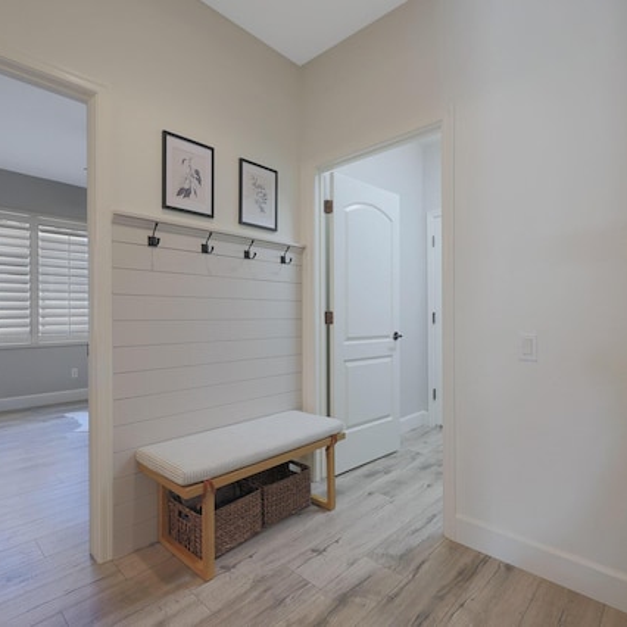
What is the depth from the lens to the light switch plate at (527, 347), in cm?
182.6
